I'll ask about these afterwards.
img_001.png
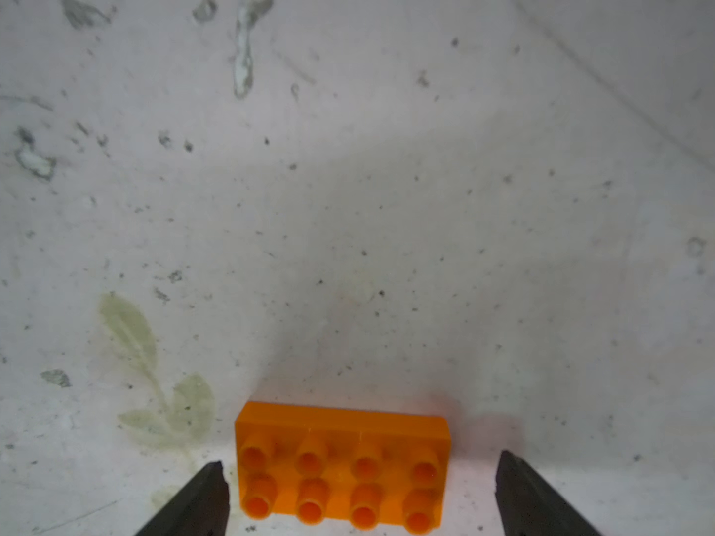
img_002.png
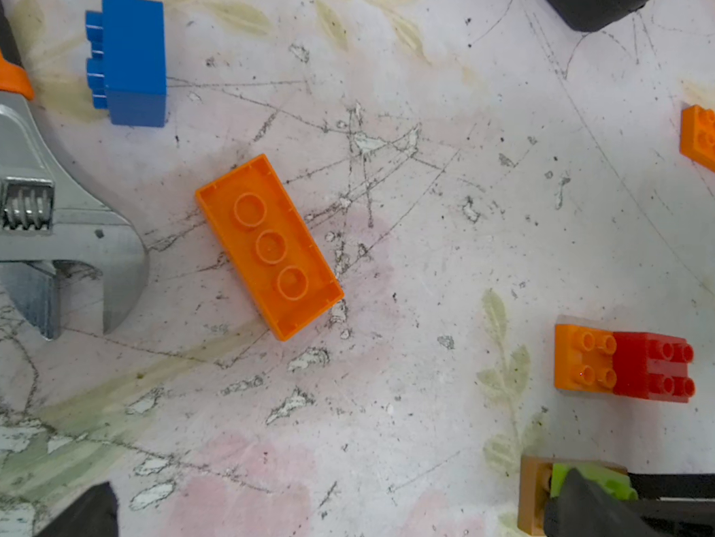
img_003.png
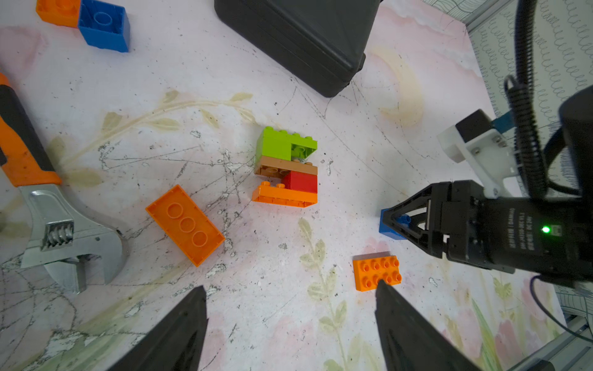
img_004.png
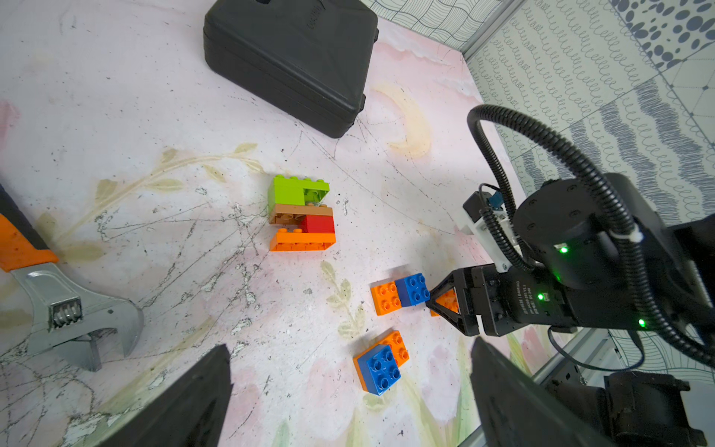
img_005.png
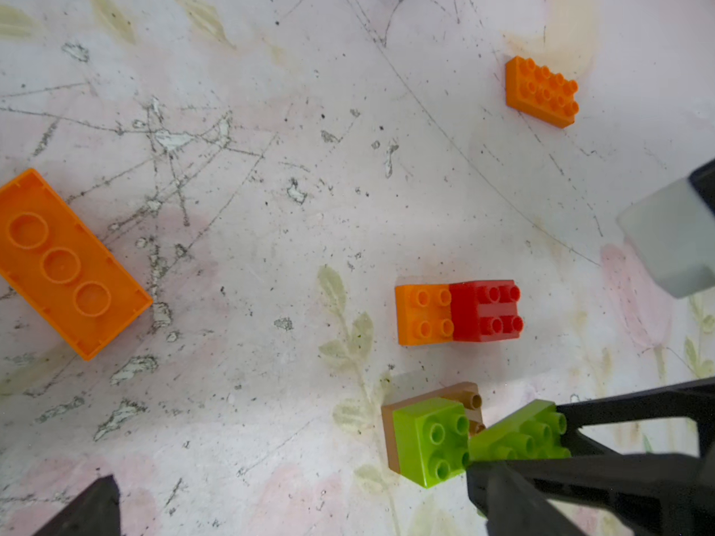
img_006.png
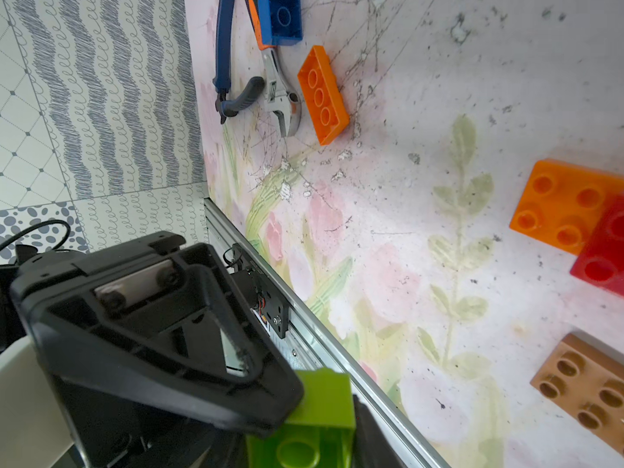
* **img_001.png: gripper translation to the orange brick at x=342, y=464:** left: 0.6 cm; up: 0.2 cm; forward: 0.3 cm
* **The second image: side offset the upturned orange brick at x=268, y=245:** left: 2.9 cm
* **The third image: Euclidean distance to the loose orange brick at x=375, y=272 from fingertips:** 19.3 cm
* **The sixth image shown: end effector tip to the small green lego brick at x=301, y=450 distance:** 0.8 cm
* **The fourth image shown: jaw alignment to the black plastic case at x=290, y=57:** left: 6.9 cm; up: 11.1 cm
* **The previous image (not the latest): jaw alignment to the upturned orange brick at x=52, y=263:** left: 9.4 cm; up: 3.0 cm
